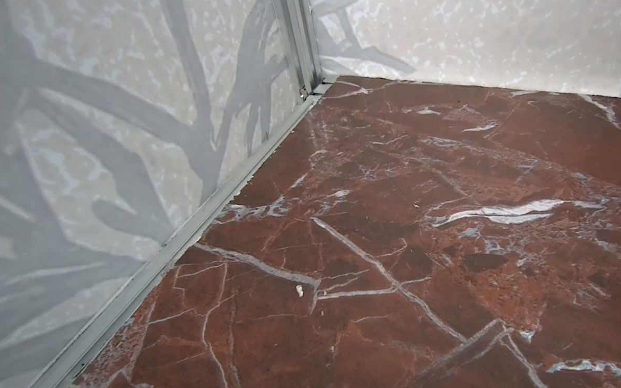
[INFO] Euclidean distance the spot at column 620, row 36 to the spot at column 61, row 327 (centimetres): 55.5
[INFO] the spot at column 577, row 363 observed depth (centimetres): 15.3
[INFO] the spot at column 419, row 2 ↔ the spot at column 577, row 363 distance (centimetres): 37.5
[INFO] the spot at column 491, row 308 depth value (centimetres): 18.7
[INFO] front-most of the spot at column 6, row 83, the spot at column 419, row 2: spot at column 6, row 83
[INFO] camera-to-spot at column 61, row 327 distance (centimetres): 30.2
